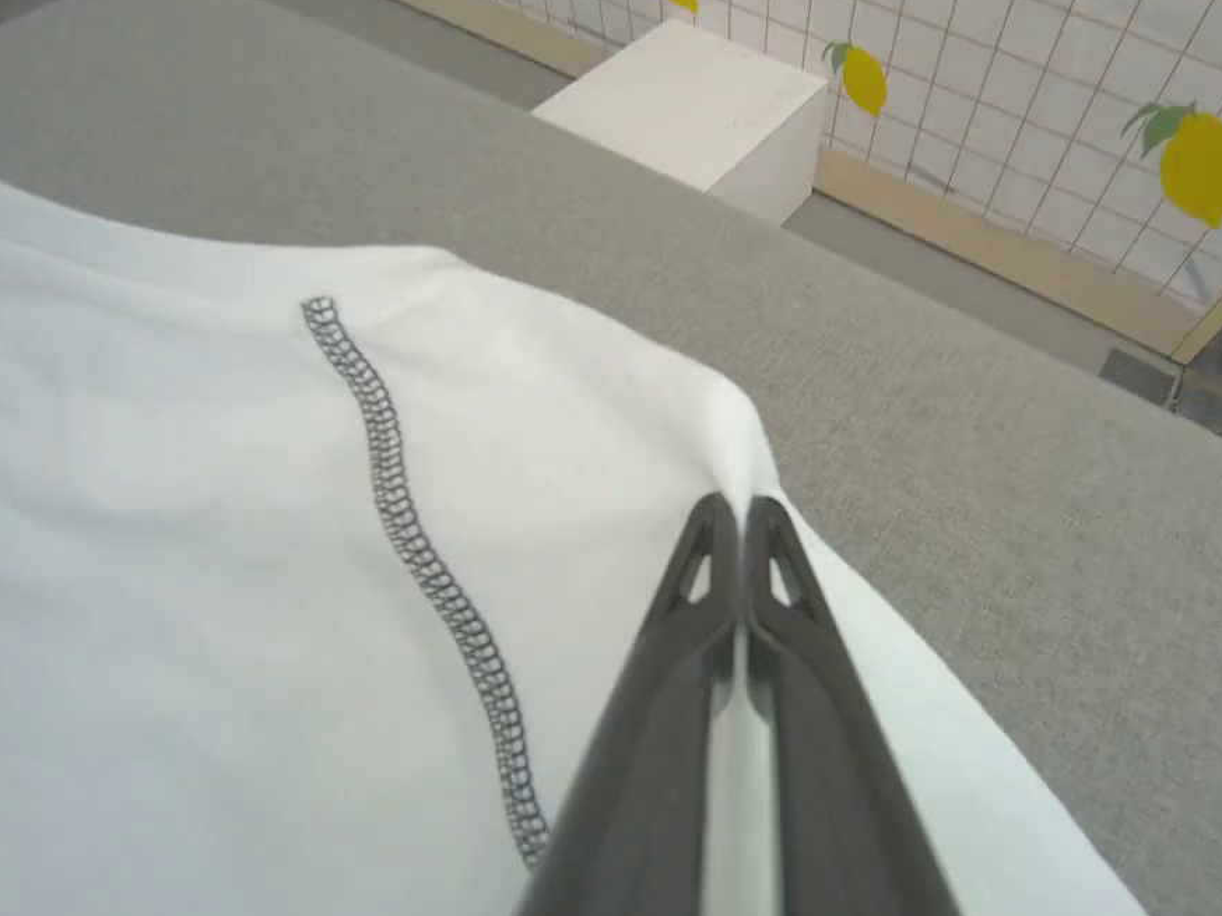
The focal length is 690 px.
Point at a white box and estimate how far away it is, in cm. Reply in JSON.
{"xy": [687, 98], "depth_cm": 73.7}
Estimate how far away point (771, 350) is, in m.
0.268
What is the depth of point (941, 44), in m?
0.658
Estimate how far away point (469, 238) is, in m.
0.293
